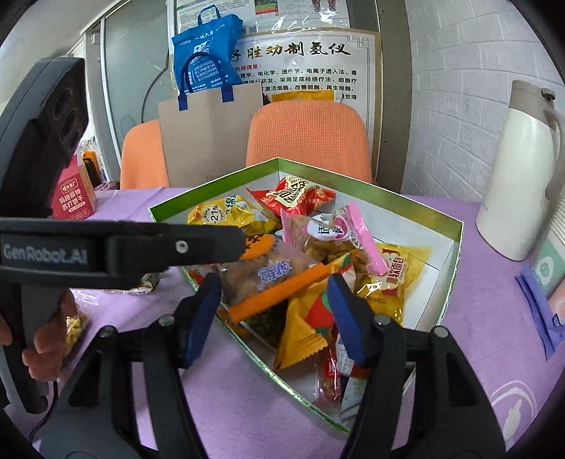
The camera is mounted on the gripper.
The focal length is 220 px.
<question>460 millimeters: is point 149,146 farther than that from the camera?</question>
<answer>yes</answer>
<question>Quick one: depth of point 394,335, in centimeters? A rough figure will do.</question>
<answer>about 6 centimeters</answer>
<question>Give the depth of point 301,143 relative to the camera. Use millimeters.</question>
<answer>about 576 millimeters</answer>
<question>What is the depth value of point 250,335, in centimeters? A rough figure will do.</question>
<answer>about 16 centimeters</answer>
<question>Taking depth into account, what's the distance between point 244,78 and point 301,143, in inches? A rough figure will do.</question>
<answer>about 20 inches</answer>
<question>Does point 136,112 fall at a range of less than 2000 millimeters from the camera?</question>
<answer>yes</answer>
